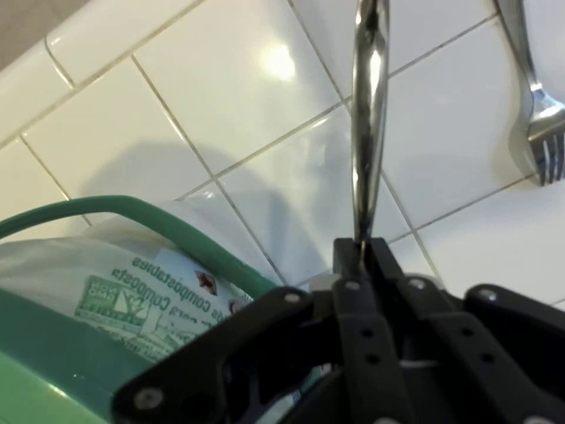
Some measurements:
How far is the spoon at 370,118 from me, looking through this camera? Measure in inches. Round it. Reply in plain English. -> Roughly 6 inches.
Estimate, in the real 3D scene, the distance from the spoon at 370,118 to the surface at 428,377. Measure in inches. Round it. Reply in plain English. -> Around 4 inches, point to point.
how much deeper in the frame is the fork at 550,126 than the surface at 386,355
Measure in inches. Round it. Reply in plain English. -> It's 8 inches farther away.
